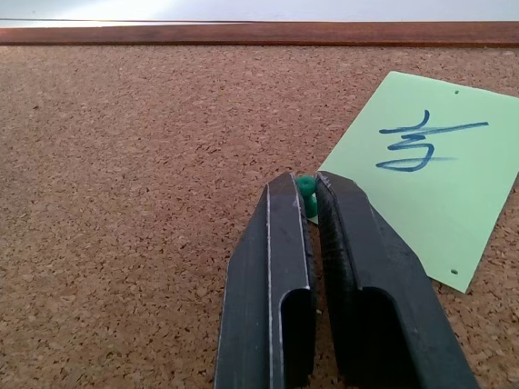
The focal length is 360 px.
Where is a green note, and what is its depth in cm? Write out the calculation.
Position in the image: (434, 172)
Opposite edges: (347, 129), (506, 199)
Span in pixels = √((506 - 347)² + (199 - 129)²) = 174 px
Physical span ≈ 5.3 cm
Depth = focal length × physical span / span in pixels = 360 × 5.3 / 174 = 11.0 cm
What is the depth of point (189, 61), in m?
0.179
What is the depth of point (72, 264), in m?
0.110
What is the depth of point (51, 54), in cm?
21.0
